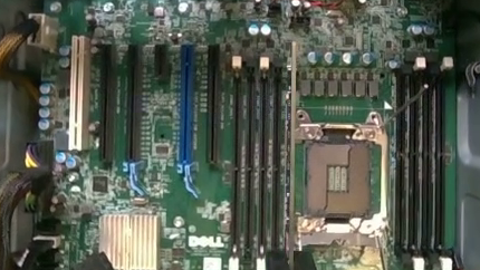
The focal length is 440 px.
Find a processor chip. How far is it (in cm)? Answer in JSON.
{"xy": [338, 167], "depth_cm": 33.8}
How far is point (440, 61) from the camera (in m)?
0.328
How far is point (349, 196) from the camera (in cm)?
33.7
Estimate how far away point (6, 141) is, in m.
0.311
